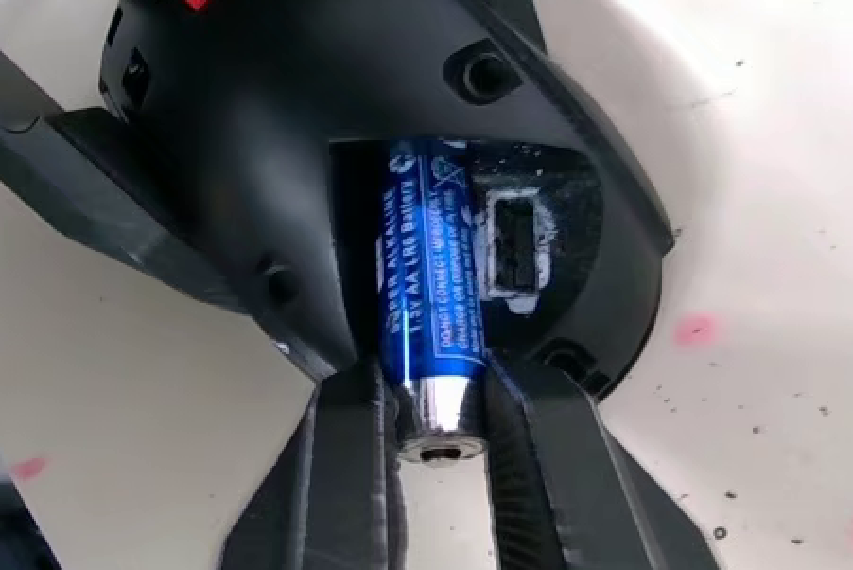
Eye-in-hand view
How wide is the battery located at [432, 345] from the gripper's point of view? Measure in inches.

Approx. 0.5 in.

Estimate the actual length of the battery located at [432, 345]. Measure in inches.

Approx. 1.9 in.

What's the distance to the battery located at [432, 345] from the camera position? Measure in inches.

Approx. 3.9 in.

